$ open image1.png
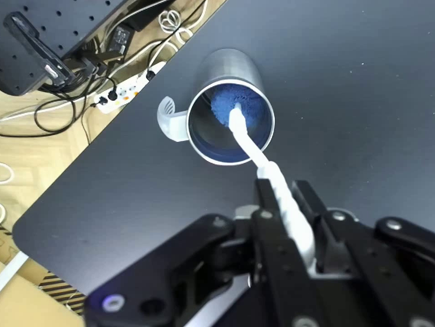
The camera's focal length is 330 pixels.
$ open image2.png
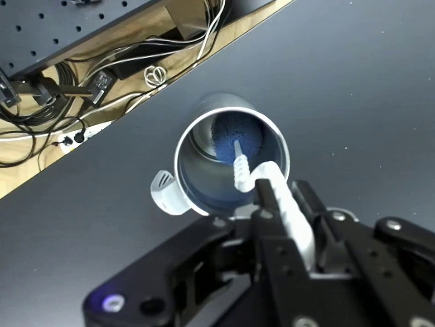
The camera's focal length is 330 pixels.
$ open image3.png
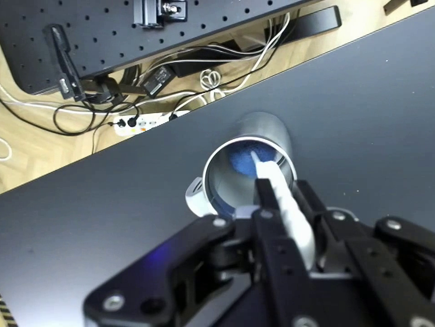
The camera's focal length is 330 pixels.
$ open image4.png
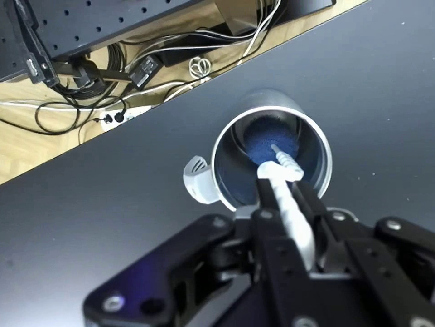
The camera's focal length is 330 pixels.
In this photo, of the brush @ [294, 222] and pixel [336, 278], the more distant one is the brush @ [294, 222].
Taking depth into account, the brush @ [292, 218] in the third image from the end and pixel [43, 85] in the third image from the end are 0.433 metres apart.
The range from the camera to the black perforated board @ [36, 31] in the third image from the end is 0.383 metres.
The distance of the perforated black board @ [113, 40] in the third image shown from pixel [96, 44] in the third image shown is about 0.025 metres.
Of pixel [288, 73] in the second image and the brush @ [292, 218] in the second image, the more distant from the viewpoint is pixel [288, 73] in the second image.
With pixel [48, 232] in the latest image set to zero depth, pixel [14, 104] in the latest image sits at 0.770 metres.
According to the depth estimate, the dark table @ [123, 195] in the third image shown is 0.571 metres from the camera.
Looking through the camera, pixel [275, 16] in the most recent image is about 1.081 metres away.
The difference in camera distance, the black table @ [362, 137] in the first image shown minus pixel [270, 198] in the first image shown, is 0.416 metres.
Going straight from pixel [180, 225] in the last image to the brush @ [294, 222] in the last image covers 0.390 metres.
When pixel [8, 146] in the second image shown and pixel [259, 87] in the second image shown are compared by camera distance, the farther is pixel [8, 146] in the second image shown.
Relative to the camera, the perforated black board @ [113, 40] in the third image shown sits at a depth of 0.459 metres.
